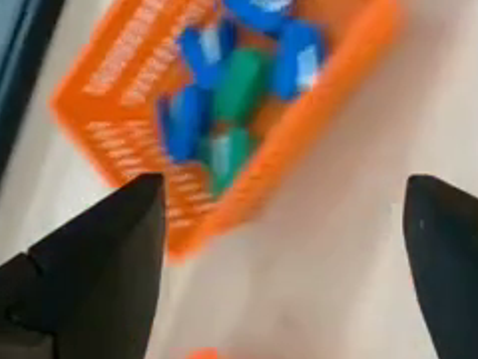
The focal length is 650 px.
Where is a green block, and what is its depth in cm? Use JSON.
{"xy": [245, 82], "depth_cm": 30.5}
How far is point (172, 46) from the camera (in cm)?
34.1
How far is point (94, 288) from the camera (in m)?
0.068
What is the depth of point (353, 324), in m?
0.283
